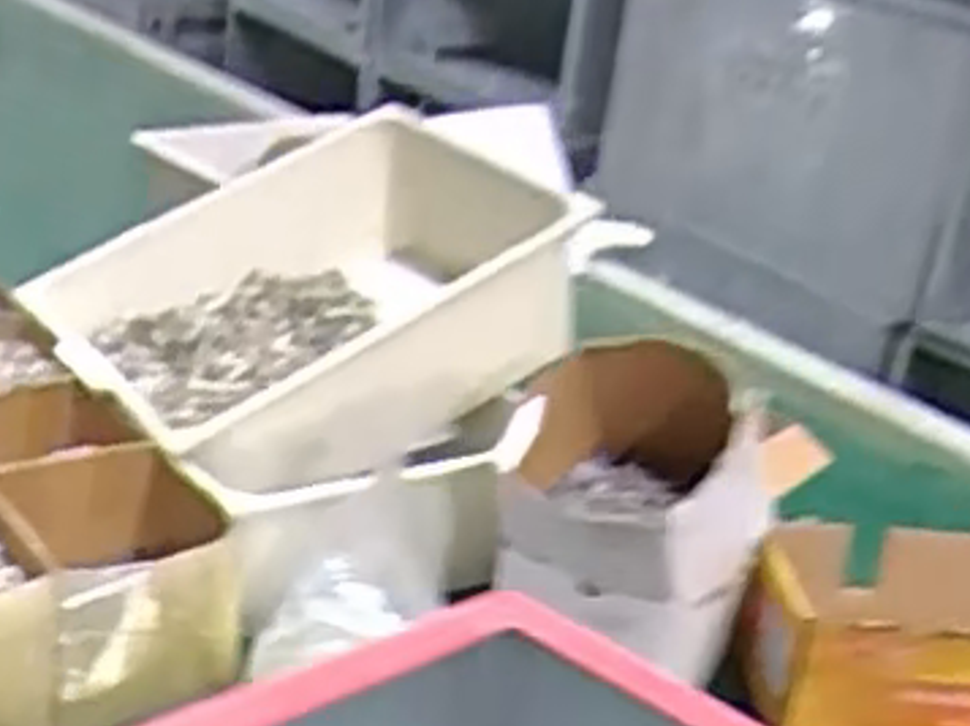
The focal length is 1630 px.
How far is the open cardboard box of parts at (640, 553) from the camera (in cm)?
103.8
